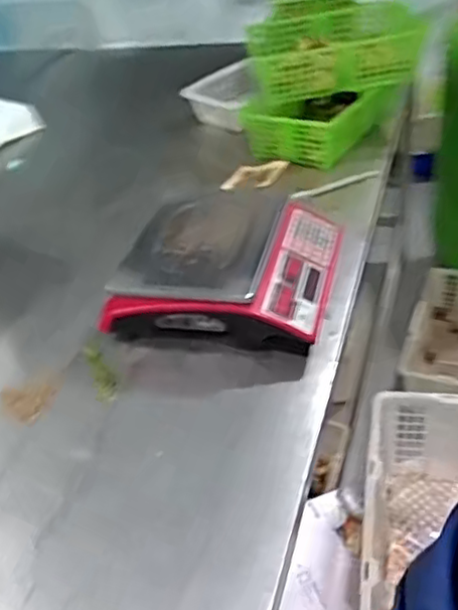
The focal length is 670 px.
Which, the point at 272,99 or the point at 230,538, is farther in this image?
the point at 272,99

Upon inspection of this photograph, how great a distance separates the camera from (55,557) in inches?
29.21

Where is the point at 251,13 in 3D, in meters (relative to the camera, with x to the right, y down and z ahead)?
(0.059, -0.807, 1.942)

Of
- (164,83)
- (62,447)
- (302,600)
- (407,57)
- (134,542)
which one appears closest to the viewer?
(134,542)

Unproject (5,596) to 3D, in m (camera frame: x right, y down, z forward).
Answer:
(-0.245, 0.319, 0.706)

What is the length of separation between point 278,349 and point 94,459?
300mm

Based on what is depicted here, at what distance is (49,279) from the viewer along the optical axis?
114.1 centimetres

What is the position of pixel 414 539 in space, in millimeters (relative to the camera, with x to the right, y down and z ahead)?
(285, 361, 1025)

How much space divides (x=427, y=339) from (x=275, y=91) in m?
0.843

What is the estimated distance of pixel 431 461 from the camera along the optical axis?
1099 mm

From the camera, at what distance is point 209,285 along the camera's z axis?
0.925 m

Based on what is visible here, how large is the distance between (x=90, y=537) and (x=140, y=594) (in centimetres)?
9.4

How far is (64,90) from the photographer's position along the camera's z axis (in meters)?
1.871

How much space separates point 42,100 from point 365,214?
108.2cm

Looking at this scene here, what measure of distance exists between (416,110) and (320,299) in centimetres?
138.8

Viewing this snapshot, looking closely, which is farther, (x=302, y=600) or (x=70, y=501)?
(x=302, y=600)

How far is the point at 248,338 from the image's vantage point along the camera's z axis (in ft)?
3.134

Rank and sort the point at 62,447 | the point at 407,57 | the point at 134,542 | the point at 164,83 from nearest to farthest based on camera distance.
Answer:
1. the point at 134,542
2. the point at 62,447
3. the point at 407,57
4. the point at 164,83

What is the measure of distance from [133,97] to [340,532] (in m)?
1.273

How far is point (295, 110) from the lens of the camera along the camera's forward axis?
4.273 ft

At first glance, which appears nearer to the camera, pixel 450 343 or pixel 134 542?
pixel 134 542

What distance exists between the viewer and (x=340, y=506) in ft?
3.556

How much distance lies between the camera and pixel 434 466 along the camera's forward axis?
110.0 centimetres
